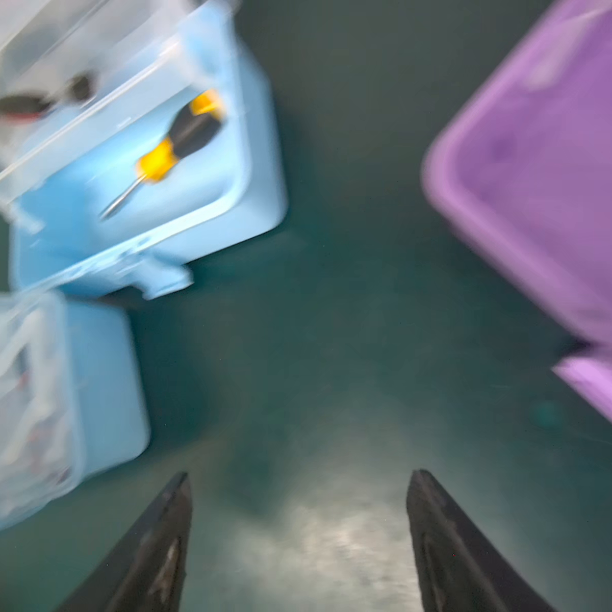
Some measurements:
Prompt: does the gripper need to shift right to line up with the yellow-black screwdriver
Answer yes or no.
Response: No

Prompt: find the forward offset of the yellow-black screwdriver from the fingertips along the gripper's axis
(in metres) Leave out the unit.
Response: 0.280

